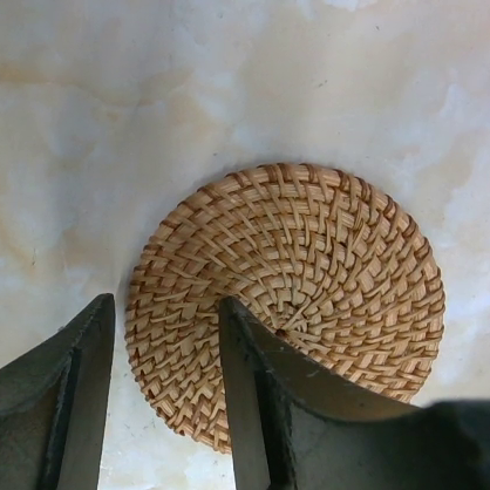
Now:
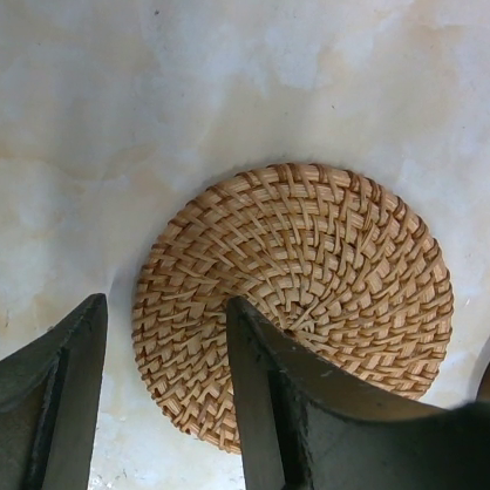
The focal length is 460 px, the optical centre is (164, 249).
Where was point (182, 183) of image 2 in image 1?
[220, 109]
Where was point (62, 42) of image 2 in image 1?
out of view
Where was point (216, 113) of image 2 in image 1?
[256, 34]
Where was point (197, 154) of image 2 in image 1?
[236, 78]
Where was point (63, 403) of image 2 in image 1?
on the gripper
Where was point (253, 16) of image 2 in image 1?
out of view
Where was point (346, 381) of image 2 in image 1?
on the gripper
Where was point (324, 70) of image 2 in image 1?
out of view
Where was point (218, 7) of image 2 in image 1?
out of view
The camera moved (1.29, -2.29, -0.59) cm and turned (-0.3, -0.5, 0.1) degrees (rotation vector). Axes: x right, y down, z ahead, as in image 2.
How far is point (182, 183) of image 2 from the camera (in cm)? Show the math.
In image 1: (220, 109)
Lens distortion: small
Without the rotation = (220, 109) rotated by (0.3, 0.5, -0.1) degrees = (224, 106)
Parallax in y = 106 - 183 = -77 px
Pixels from centre = 106 - 249 = -143 px
Depth = (focal length × move down - pixels from centre × move ahead) / parallax = (460 × (-2.29) - (-143) × (-0.59)) / (-77) = (-1053.4 - 84.37) / (-77) = -1137.77 / (-77) = 14.8 cm
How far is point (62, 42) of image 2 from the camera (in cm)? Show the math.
In image 1: out of view, so can't triangulate
Depth ≈ 13.9 cm
